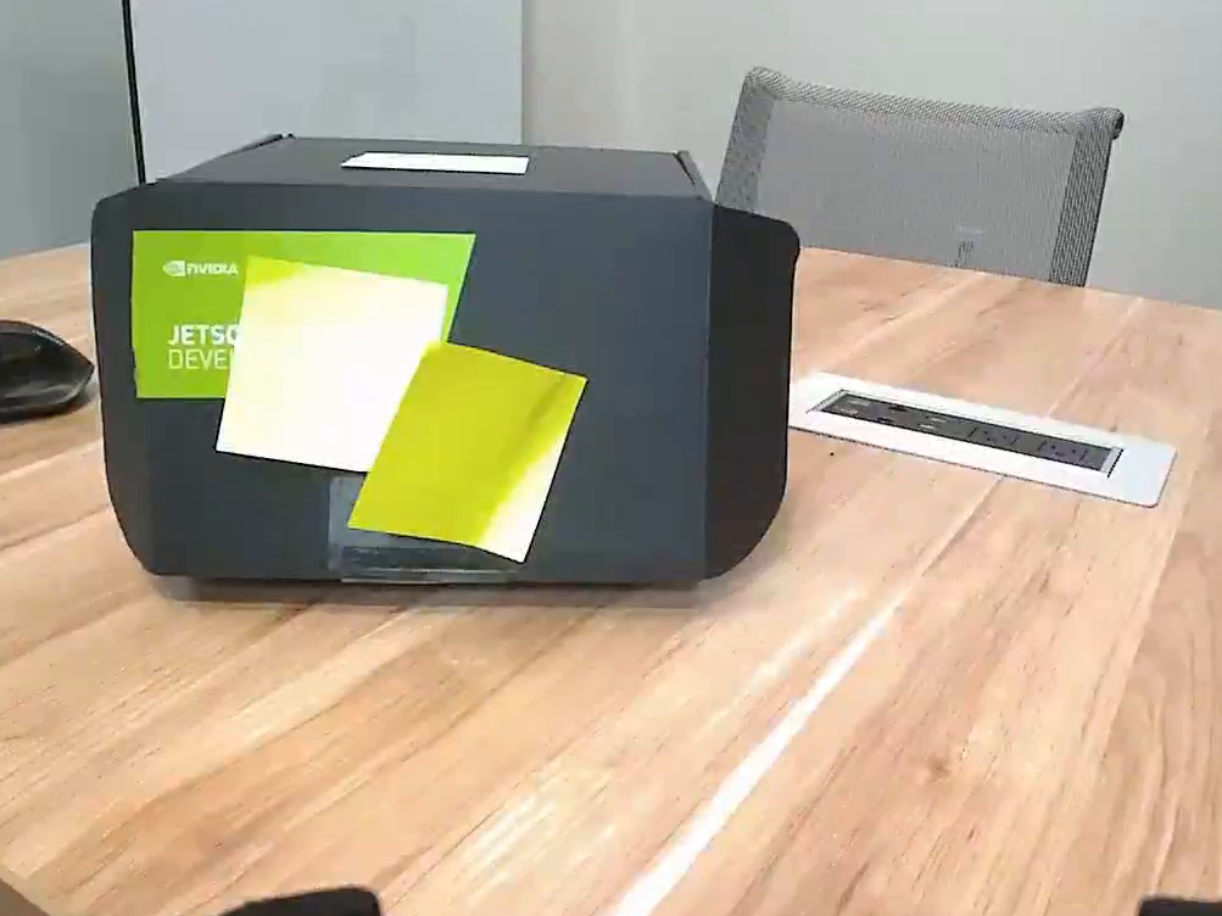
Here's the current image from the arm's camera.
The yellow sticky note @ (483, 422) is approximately 6.5 centimeters in width.
